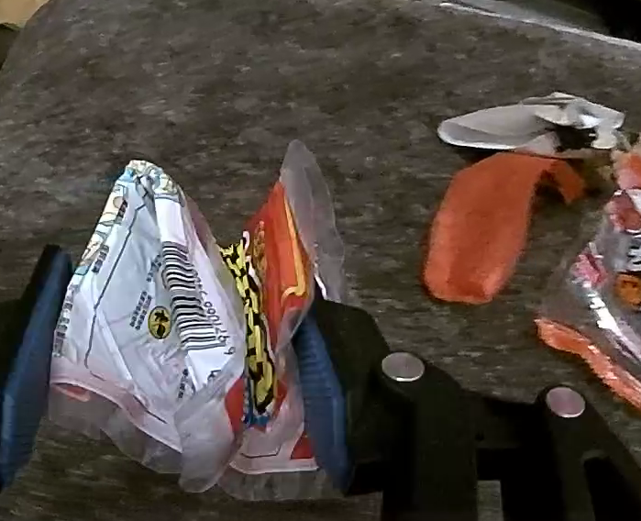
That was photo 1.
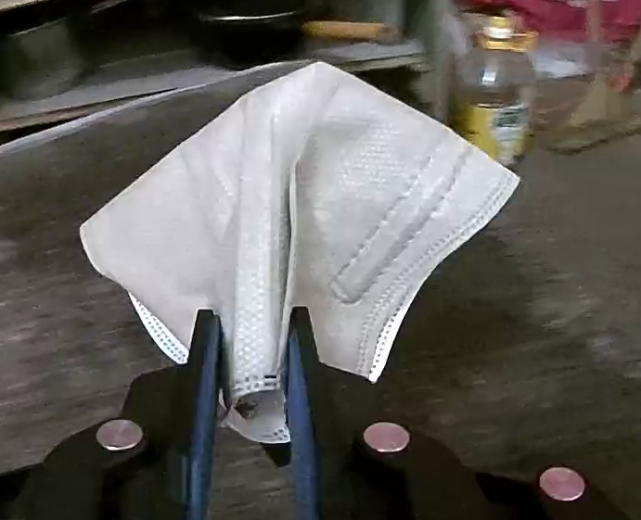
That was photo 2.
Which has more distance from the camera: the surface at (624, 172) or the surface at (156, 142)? The surface at (624, 172)
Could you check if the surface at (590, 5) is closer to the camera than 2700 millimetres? Yes
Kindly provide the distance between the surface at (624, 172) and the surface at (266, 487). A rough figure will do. 1226 millimetres
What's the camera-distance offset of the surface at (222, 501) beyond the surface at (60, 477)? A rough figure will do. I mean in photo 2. 146 millimetres
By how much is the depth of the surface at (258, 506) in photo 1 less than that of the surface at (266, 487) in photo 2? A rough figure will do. 43 millimetres
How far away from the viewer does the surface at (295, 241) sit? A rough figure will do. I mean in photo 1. 116 millimetres
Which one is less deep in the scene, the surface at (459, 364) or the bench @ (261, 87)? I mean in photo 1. The surface at (459, 364)
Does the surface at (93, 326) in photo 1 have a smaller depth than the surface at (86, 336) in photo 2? Yes
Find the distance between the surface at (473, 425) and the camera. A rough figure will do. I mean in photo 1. 75 millimetres
